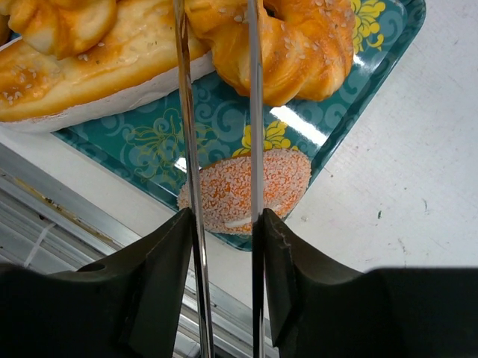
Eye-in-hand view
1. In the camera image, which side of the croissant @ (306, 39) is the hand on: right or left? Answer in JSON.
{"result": "left"}
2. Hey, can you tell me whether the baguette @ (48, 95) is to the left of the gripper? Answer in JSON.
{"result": true}
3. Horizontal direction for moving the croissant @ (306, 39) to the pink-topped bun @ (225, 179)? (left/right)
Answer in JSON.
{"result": "left"}
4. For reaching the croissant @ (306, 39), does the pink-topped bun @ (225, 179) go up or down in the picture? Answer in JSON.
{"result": "up"}
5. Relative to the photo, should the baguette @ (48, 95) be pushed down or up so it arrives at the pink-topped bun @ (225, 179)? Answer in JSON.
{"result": "down"}
